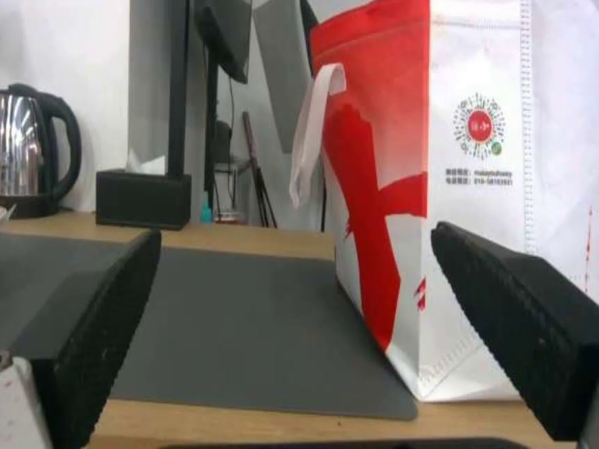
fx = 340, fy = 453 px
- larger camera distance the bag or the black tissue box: black tissue box
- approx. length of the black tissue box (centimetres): 22
